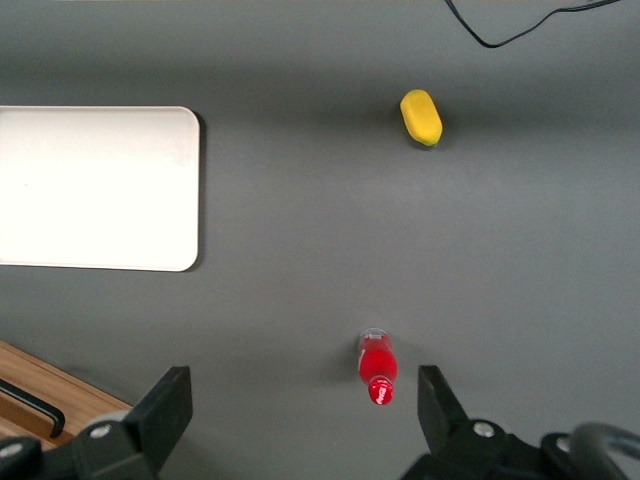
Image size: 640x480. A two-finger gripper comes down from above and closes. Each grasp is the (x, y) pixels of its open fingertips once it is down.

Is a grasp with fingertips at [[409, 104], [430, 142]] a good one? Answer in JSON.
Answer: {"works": false, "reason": "too_narrow"}

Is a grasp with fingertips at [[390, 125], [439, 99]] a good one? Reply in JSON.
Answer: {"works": true}

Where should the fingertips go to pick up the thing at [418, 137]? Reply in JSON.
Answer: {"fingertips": [[401, 97], [443, 138]]}

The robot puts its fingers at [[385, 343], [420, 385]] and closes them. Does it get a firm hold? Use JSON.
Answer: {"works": false, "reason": "misses"}

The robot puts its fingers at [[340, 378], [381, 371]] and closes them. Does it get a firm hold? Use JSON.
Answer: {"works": false, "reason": "finger_hits_object"}

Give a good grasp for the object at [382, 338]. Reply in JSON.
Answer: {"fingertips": [[359, 381], [400, 374]]}

